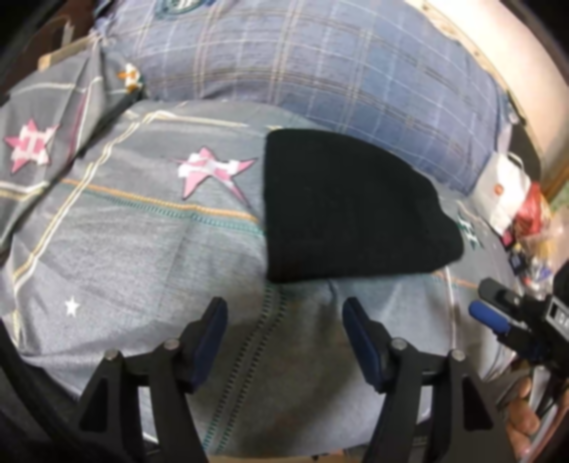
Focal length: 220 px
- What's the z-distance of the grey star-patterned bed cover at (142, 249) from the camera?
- 14.5 cm.
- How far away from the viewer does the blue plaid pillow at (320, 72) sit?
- 33.5 cm.
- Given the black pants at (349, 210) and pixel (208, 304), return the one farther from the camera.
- The black pants at (349, 210).
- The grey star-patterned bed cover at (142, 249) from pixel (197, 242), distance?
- 4.6 cm.
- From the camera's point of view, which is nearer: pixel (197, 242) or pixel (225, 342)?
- Pixel (225, 342).
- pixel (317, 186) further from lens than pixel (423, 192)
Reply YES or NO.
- NO.
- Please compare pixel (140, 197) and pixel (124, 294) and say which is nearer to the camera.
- Pixel (124, 294).
